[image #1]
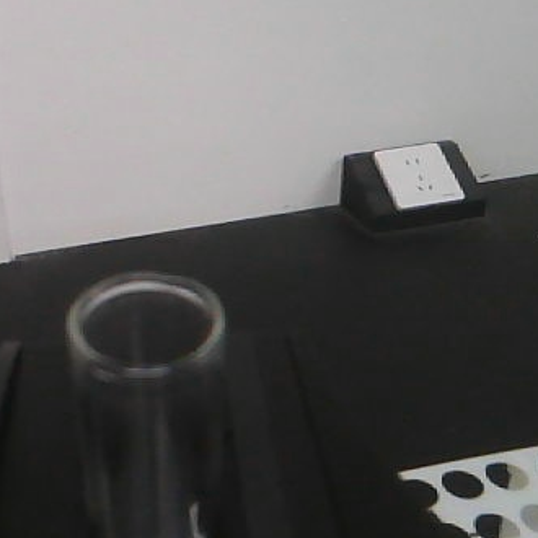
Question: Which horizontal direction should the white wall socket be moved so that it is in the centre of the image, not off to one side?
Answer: left

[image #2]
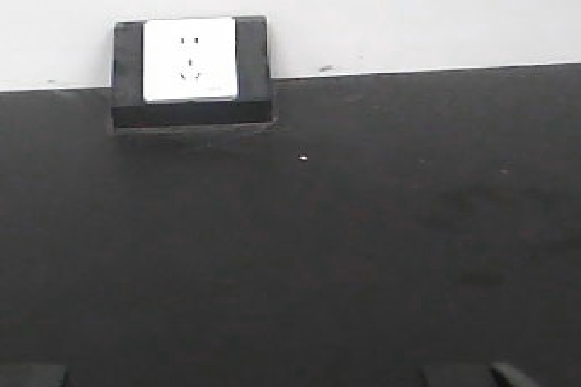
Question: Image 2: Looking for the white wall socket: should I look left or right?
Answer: left

